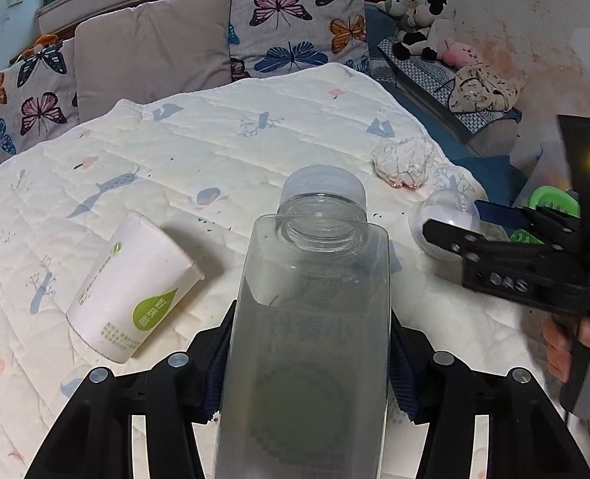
**Question:** Please verify whether the lens is less than 35 centimeters from the spot at pixel (122, 282).
**Answer:** Yes.

**Question:** Would you say the spot at pixel (441, 317) sits under 25 centimeters away from the camera?
**Answer:** Yes.

**Question:** how far away is the spot at pixel (485, 398) from the camera in this shot
Measure in centimetres. Roughly is fine.
**Answer:** Estimated at 6 centimeters.

**Question:** Is the spot at pixel (169, 375) or the spot at pixel (161, 305) the nearer one?
**Answer:** Pretty sure it's the spot at pixel (169, 375).

